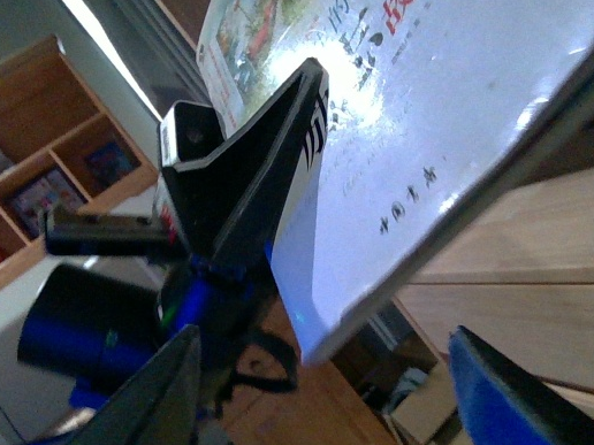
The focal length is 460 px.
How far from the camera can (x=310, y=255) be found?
159 mm

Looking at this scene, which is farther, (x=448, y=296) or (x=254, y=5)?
(x=448, y=296)

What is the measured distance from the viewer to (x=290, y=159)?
0.173 metres

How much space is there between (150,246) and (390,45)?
0.142 meters

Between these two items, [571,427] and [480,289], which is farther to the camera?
[480,289]

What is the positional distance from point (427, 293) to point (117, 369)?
0.450 meters

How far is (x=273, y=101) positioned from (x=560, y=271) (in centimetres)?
32.0

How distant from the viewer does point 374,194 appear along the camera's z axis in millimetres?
135

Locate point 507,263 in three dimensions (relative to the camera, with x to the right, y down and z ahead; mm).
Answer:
(203, 40, 447)

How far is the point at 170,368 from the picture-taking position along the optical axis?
8.6 cm

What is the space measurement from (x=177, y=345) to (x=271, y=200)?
93mm

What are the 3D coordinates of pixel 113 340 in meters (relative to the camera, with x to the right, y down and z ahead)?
(-0.092, 0.060, 0.225)

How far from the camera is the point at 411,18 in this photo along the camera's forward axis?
13.2 cm

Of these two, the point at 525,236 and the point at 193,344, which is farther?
the point at 525,236

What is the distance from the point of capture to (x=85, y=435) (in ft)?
0.214

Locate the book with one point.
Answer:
[432,109]

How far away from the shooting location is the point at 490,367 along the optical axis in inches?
3.41

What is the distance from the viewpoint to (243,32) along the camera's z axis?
9.58 inches
